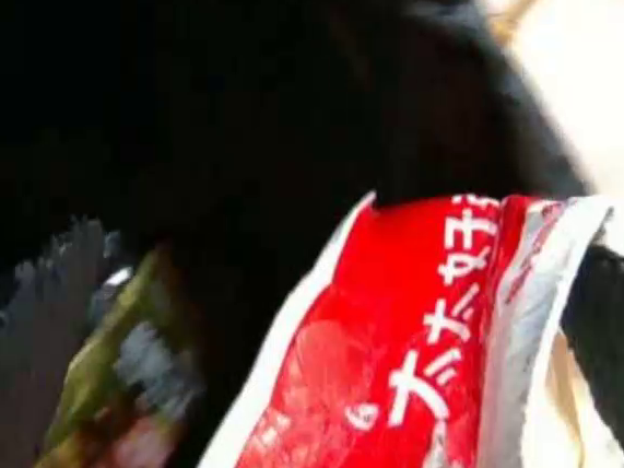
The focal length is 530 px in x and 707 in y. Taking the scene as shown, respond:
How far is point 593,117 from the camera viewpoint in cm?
79.1

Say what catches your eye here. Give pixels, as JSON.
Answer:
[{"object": "red-and-white packet", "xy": [409, 395]}, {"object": "brown-yellow snack wrapper", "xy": [92, 436]}]

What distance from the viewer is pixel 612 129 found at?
2.540 feet

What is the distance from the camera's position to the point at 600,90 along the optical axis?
79.6 centimetres

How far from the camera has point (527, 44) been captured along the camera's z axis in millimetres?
870
